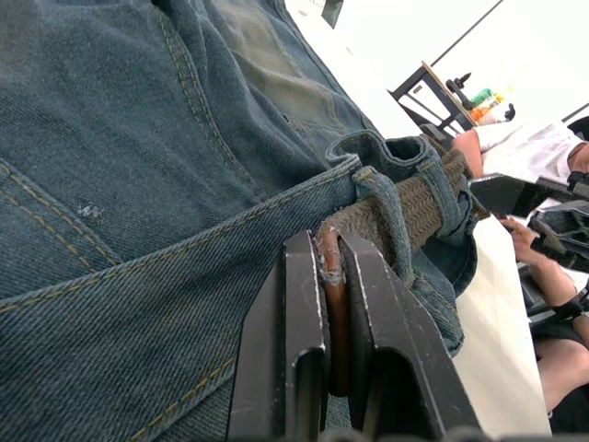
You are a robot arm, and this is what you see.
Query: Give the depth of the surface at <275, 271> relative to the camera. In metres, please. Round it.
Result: 0.07 m
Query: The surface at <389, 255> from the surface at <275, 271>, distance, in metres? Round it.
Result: 0.06 m
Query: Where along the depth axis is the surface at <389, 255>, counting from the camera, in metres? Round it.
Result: 0.12 m
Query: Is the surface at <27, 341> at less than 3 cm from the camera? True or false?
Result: false
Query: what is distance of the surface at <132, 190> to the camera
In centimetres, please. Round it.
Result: 12 cm
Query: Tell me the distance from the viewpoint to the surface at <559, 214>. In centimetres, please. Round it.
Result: 23 cm
